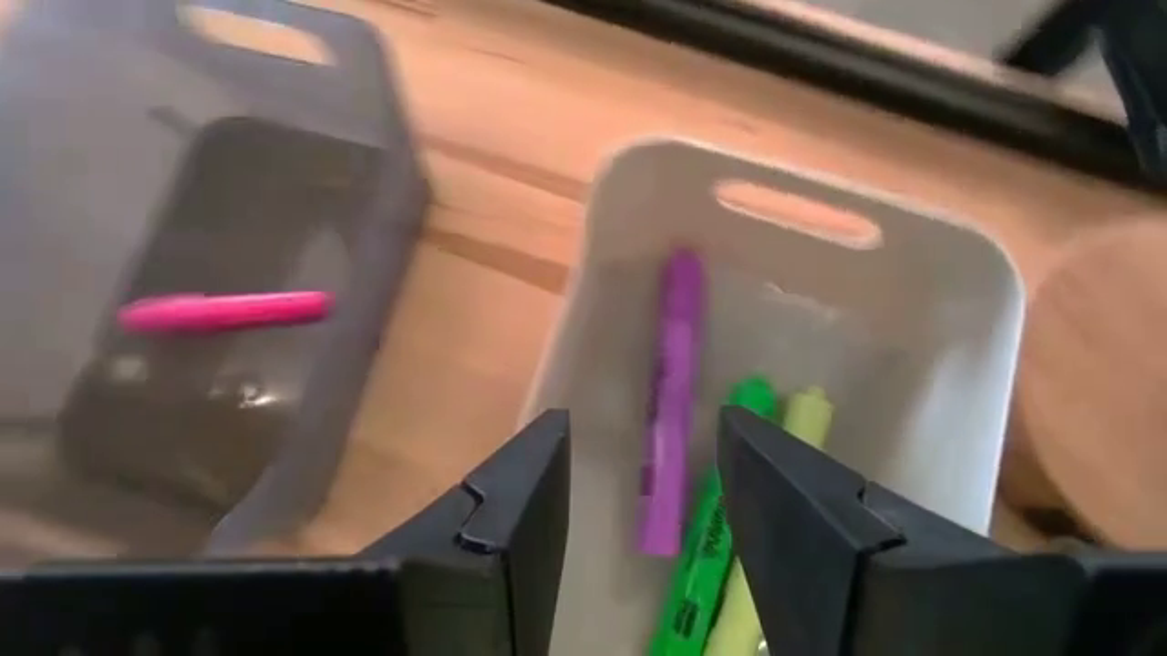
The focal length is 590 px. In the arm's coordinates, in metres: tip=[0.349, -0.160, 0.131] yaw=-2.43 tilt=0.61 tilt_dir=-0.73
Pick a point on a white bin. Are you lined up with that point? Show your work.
White bin: at (888, 327)
Going straight down, the gripper lands at: (651, 455)
Offset right in the image ≈ 0.095 m
Offset up in the image ≈ 0.050 m
Image right, in the arm's axes = (cos(yaw), sin(yaw)) = (cos(-2.43), sin(-2.43)) = (-0.757, -0.653)
Image up, in the arm's axes = (-sin(yaw), cos(yaw)) = (0.653, -0.757)
Move = offset right × image right + offset up × image up = 0.095 × (-0.757, -0.653) + 0.050 × (0.653, -0.757) = (-0.039, -0.100) m
New position = tip + move = (0.349, -0.160) + (-0.039, -0.100) = (0.310, -0.260) m
Distance to move = √((-0.039)² + (-0.100)²) = 0.107 m
Lined up (within 0.02 m)? 0.107 ≥ 0.02, so no
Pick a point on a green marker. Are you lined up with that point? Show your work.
Green marker: at (706, 549)
Going straight down, the gripper lands at: (651, 455)
Offset right in the image ≈ 0.020 m
Offset up in the image ≈ -0.034 m
Image right, in the arm's axes = (cos(yaw), sin(yaw)) = (cos(-2.43), sin(-2.43)) = (-0.757, -0.653)
Image up, in the arm's axes = (-sin(yaw), cos(yaw)) = (0.653, -0.757)
Move = offset right × image right + offset up × image up = 0.020 × (-0.757, -0.653) + (-0.034) × (0.653, -0.757) = (-0.037, 0.013) m
New position = tip + move = (0.349, -0.160) + (-0.037, 0.013) = (0.312, -0.147) m
Distance to move = √((-0.037)² + 0.013²) = 0.039 m
Lined up (within 0.02 m)? 0.039 ≥ 0.02, so no
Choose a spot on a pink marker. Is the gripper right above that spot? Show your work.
Pink marker: at (185, 312)
Going straight down, the gripper lands at: (651, 455)
Offset right in the image ≈ -0.196 m
Offset up in the image ≈ 0.058 m
Image right, in the arm's axes = (cos(yaw), sin(yaw)) = (cos(-2.43), sin(-2.43)) = (-0.757, -0.653)
Image up, in the arm's axes = (-sin(yaw), cos(yaw)) = (0.653, -0.757)
Move = offset right × image right + offset up × image up = -0.196 × (-0.757, -0.653) + 0.058 × (0.653, -0.757) = (0.186, 0.084) m
New position = tip + move = (0.349, -0.160) + (0.186, 0.084) = (0.535, -0.076) m
Distance to move = √(0.186² + 0.084²) = 0.204 m
Lined up (within 0.02 m)? 0.204 ≥ 0.02, so no
